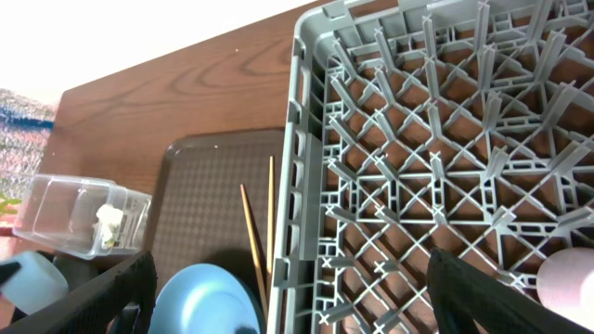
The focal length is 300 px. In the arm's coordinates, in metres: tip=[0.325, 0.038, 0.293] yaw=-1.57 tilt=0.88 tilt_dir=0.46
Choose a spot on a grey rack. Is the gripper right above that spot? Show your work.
Grey rack: at (465, 70)
Going straight down, the gripper lands at: (416, 272)
Error right in the picture ≈ 0.086 m
Error up in the picture ≈ 0.237 m
Picture right, in the arm's axes = (cos(yaw), sin(yaw)) = (cos(-1.57), sin(-1.57)) = (0.001, -1.000)
Picture up, in the arm's axes = (-sin(yaw), cos(yaw)) = (1.000, 0.001)
Move = error right × picture right + error up × picture up = 0.086 × (0.001, -1.000) + 0.237 × (1.000, 0.001) = (0.237, -0.086) m
Goal = tip + move = (0.325, 0.038) + (0.237, -0.086) = (0.562, -0.048) m
Length of the move = √(0.237² + (-0.086)²) = 0.252 m
Lined up (within 0.02 m)? 0.252 ≥ 0.02, so no
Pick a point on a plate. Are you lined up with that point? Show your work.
Plate: at (205, 301)
Going straight down, the gripper lands at: (416, 272)
Error right in the picture ≈ -0.306 m
Error up in the picture ≈ -0.045 m
Picture right, in the arm's axes = (cos(yaw), sin(yaw)) = (cos(-1.57), sin(-1.57)) = (0.001, -1.000)
Picture up, in the arm's axes = (-sin(yaw), cos(yaw)) = (1.000, 0.001)
Move = error right × picture right + error up × picture up = -0.306 × (0.001, -1.000) + (-0.045) × (1.000, 0.001) = (-0.045, 0.306) m
Goal = tip + move = (0.325, 0.038) + (-0.045, 0.306) = (0.280, 0.344) m
Length of the move = √((-0.045)² + 0.306²) = 0.309 m
Lined up (within 0.02 m)? 0.309 ≥ 0.02, so no
